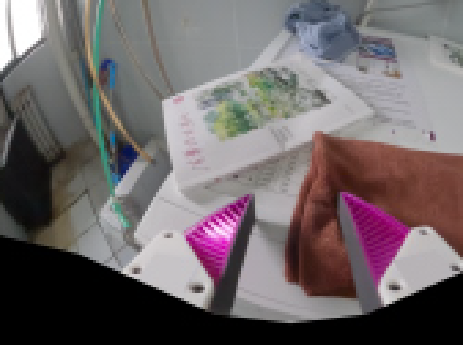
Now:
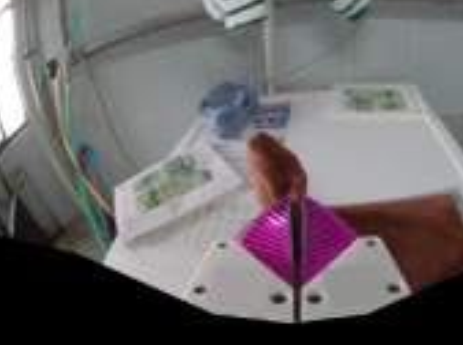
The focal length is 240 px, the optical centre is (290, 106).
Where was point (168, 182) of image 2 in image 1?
[261, 98]
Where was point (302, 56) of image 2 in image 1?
out of view
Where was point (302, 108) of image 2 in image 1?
[405, 48]
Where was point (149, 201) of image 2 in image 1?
[232, 122]
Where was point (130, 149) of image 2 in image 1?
[164, 65]
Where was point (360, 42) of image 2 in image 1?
[462, 2]
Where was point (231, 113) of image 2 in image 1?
[334, 32]
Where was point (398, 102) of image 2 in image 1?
out of view
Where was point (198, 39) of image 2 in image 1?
out of view
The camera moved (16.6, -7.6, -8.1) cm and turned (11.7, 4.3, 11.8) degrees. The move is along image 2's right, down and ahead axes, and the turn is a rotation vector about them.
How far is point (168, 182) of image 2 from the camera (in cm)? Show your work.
In image 1: (261, 98)
Lens distortion: too large to triangulate
Estimated depth ≈ 37.7 cm
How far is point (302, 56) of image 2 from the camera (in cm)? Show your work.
In image 1: out of view, so can't triangulate
Estimated depth ≈ 66.2 cm
